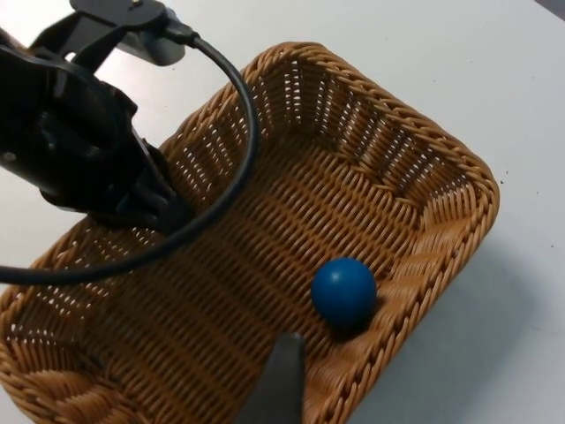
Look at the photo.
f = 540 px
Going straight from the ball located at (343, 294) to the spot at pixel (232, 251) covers ninety-two millimetres.
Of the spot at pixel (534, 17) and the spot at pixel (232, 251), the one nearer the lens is the spot at pixel (232, 251).
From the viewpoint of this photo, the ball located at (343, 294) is three hundred thirty-nine millimetres away.
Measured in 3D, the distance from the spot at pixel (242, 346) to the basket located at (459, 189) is one hundred eighty millimetres.
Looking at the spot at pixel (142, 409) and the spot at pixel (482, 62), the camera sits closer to the spot at pixel (142, 409).
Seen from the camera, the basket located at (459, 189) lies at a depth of three hundred sixty-two millimetres.
